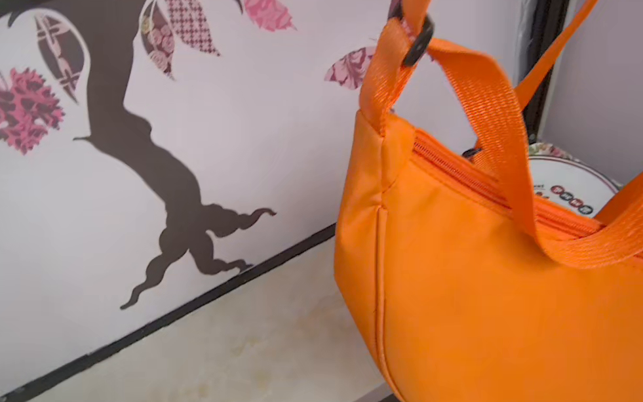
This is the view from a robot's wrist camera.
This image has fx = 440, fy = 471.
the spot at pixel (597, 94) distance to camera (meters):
0.74
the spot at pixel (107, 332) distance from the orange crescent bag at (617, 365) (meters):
0.59
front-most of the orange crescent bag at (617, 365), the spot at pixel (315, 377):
orange crescent bag at (617, 365)
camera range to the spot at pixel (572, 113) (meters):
0.79
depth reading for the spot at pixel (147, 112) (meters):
0.50
